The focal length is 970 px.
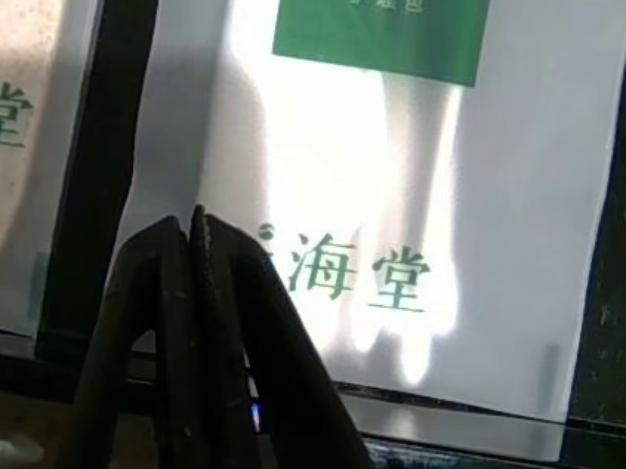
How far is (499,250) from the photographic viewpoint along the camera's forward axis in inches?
6.06

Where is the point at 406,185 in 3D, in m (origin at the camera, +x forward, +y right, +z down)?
(0.152, 0.013, -0.007)

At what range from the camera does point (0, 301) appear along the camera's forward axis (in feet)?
0.48

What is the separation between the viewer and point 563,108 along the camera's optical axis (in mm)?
157

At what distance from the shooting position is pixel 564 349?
156 mm

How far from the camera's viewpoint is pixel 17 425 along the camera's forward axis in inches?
5.94

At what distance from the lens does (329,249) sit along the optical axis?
0.488 ft

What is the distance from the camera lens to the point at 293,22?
150mm

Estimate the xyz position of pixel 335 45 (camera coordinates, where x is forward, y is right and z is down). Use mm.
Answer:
(151, 2, -28)

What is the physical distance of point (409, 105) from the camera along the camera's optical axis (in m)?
0.15

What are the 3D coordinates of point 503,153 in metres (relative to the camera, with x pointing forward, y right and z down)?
(0.155, 0.028, -0.012)

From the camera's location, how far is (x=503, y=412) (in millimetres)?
154
